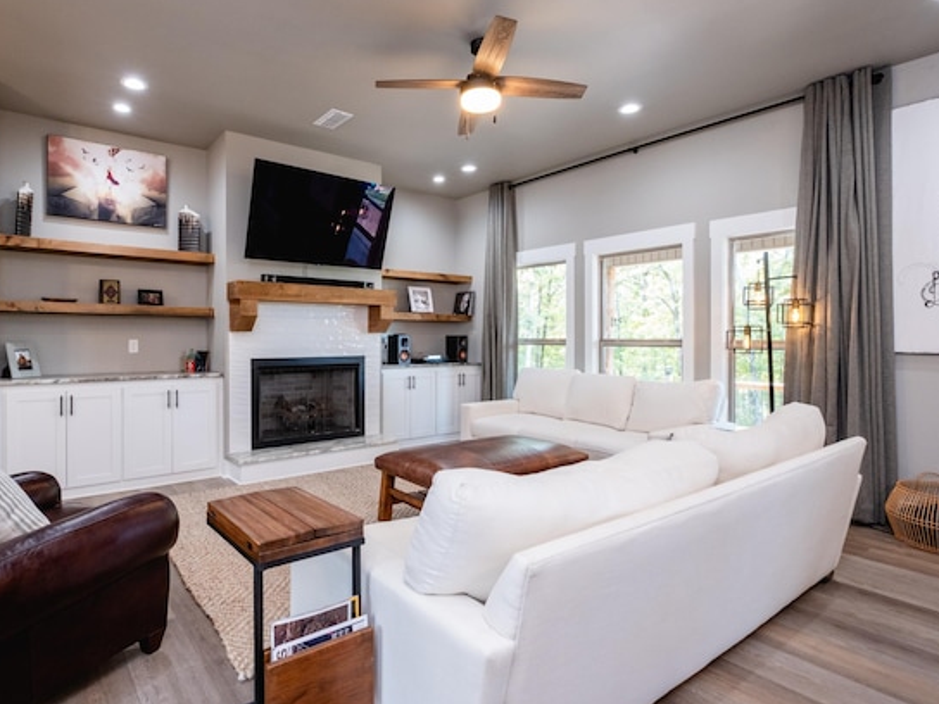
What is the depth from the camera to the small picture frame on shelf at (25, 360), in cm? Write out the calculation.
Edges: (22, 342), (22, 378)
Physical span across the line of sight ≈ 27.0 cm
Span in pixels = 378 - 342 = 36 px
Focal length ≈ 540 px
Depth = focal length × physical span / span in pixels = 540 × 27.0 / 36 = 405.0 cm
